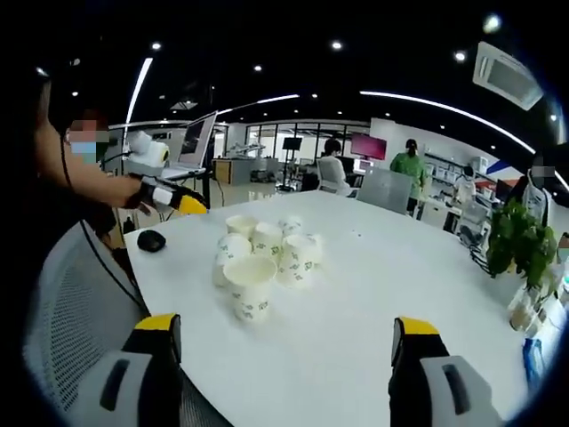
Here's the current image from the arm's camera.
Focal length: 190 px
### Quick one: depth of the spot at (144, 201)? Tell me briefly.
Maybe 10.9 inches.

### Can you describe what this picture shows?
A wide-angle view of an office where a group of paper cups stands on a white table, with black and yellow gripper parts in front and people in the background.

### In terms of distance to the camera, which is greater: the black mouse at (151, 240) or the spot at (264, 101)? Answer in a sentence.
The spot at (264, 101) is further.

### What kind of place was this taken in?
It looks like an open office or lab with a dark ceiling and bright strip lights.

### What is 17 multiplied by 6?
It's 102.

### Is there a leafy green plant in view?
Yes, there is a leafy green plant on the right side.

